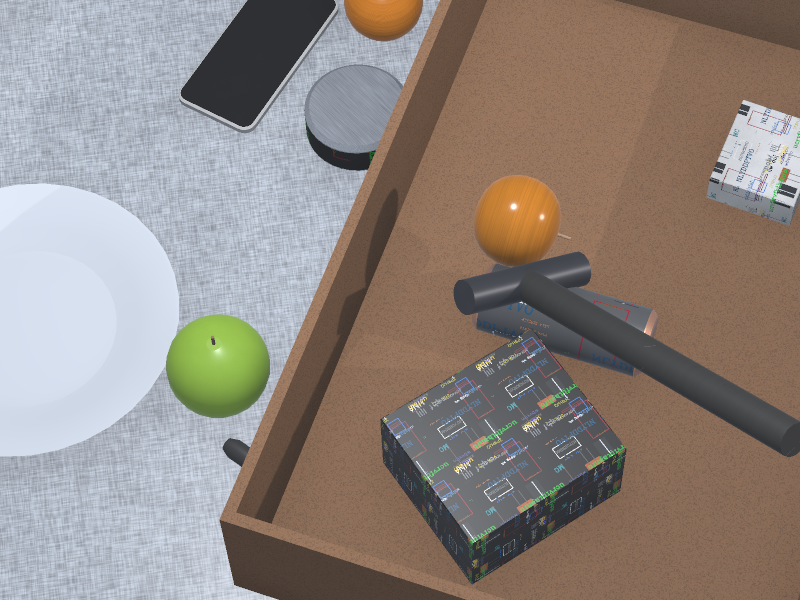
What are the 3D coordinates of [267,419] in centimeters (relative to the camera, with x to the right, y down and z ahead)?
(-9.3, 8.4, 159.7)

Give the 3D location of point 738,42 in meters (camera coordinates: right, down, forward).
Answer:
(0.280, -0.213, 1.886)

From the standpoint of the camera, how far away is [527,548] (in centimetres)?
166.9

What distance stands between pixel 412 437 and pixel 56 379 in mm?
297

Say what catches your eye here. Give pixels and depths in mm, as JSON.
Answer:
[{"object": "can", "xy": [350, 114], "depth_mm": 1822}, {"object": "box", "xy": [760, 164], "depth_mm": 1792}]

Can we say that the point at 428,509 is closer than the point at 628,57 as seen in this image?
Yes

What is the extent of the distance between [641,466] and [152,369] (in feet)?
1.24

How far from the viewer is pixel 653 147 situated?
72.37 inches

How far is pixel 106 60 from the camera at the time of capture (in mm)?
1895

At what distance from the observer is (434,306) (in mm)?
1772

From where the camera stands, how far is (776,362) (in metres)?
1.74

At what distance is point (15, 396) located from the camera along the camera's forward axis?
174.1 cm

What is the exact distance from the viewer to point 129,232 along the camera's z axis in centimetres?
179.1

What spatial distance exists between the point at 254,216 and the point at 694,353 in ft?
1.20

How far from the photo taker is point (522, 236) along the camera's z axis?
169.4 centimetres

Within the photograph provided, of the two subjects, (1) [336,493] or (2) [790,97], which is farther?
(2) [790,97]

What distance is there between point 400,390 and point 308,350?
12.5 cm

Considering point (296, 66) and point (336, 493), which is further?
point (296, 66)
